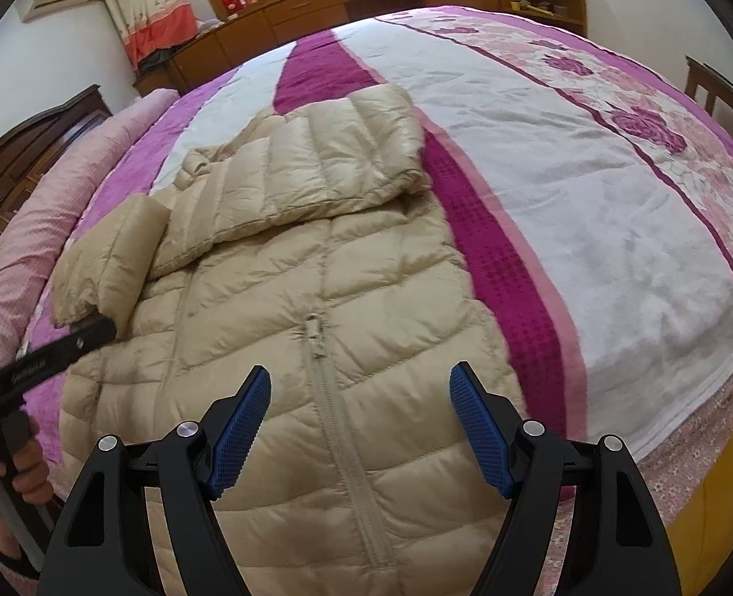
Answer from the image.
Operator: How far does the spot at pixel (180, 263) lie from the point of view of this shot?
A. 24.0 cm
B. 12.5 cm
Robot: A
Operator: distance camera the spot at pixel (102, 296)
A. 5.9 cm
B. 3.3 cm
C. 10.6 cm
D. 19.0 cm
Robot: D
Operator: Looking at this photo, what's the depth of the spot at pixel (126, 306)?
A. 4.5 cm
B. 47.1 cm
C. 21.5 cm
D. 9.8 cm
Robot: C
Operator: Give the depth of the spot at pixel (418, 286) relative to the camera.
A. 24.5 cm
B. 10.5 cm
C. 16.1 cm
D. 6.9 cm
Robot: C
Operator: Is the spot at pixel (329, 426) nearer the camera than the spot at pixel (180, 317) is?
A. Yes
B. No
Robot: A
Operator: Now find how far the spot at pixel (180, 317) is from the spot at pixel (180, 263).
A. 12.4 cm
B. 3.2 cm
C. 6.3 cm
D. 24.6 cm
Robot: C
Operator: Give me the range from the camera to the spot at pixel (565, 153).
A. 21.0 cm
B. 10.0 cm
C. 43.9 cm
D. 4.8 cm
Robot: A
Operator: Calculate the distance from the spot at pixel (565, 153) to the spot at pixel (126, 306).
A. 11.7 cm
B. 43.1 cm
C. 22.5 cm
Robot: B
